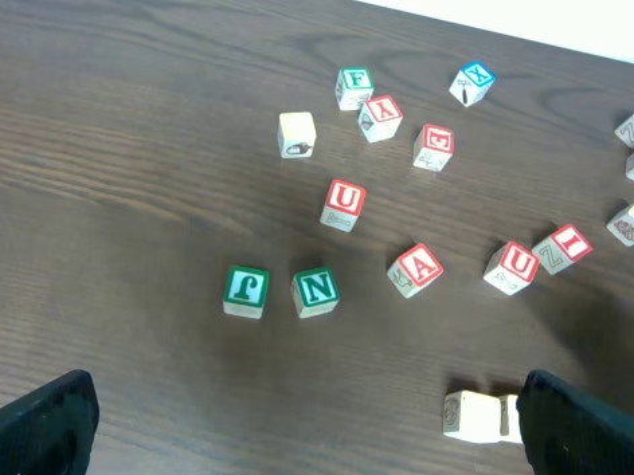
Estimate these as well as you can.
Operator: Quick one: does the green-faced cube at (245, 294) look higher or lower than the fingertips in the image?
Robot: higher
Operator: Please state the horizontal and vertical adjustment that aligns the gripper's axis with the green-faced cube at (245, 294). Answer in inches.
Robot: left 1.7 / down 4.2
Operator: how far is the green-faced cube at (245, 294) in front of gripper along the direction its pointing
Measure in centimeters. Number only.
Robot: 20.7
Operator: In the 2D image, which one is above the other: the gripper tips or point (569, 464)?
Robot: the gripper tips
